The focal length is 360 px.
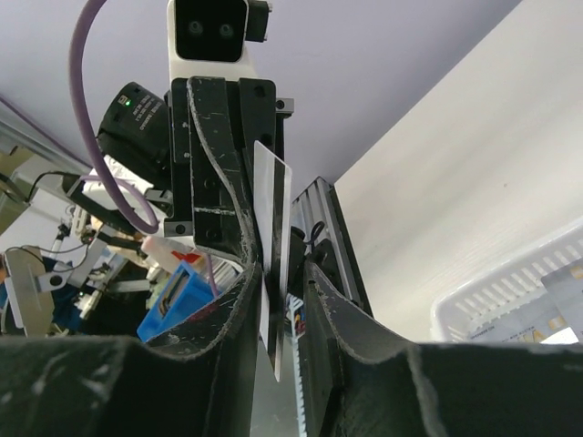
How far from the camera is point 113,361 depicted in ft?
0.109

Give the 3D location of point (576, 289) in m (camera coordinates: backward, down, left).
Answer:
(-0.292, 0.057, -0.236)

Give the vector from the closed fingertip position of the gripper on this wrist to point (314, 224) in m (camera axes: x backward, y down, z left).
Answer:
(-0.552, -0.015, -0.049)

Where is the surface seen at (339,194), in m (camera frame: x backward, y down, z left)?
(-0.695, -0.053, -0.093)

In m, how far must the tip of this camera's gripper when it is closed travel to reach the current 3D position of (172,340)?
0.081

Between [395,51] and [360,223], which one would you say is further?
[395,51]

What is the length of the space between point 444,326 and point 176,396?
339 mm

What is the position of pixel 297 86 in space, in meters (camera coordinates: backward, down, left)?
(-0.689, -0.260, -0.012)

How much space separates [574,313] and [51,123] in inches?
33.32

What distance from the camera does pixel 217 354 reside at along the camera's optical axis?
65mm

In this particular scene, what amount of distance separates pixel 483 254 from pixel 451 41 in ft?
1.515

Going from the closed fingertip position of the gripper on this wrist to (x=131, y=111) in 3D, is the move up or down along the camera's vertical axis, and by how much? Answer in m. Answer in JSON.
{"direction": "up", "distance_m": 0.103}

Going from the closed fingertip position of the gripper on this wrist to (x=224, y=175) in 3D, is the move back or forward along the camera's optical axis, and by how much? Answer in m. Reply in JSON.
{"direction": "forward", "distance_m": 0.027}

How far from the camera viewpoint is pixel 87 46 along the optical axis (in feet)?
1.991

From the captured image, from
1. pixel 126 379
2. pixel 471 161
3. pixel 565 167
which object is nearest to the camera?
pixel 126 379

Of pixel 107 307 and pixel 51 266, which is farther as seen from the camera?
pixel 107 307

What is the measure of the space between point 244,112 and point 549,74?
439mm

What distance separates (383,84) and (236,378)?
70.4 centimetres

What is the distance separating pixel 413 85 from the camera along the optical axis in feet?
2.282

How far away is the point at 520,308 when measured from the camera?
0.320 meters

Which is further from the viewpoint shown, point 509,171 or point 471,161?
point 471,161

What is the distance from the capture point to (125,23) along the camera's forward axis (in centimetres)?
59.1

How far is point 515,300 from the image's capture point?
0.328 metres

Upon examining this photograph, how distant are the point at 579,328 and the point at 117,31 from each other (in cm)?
73.4

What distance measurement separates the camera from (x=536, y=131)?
411mm

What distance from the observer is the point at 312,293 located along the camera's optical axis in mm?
114

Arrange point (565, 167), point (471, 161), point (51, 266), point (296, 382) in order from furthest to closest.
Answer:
1. point (51, 266)
2. point (296, 382)
3. point (471, 161)
4. point (565, 167)
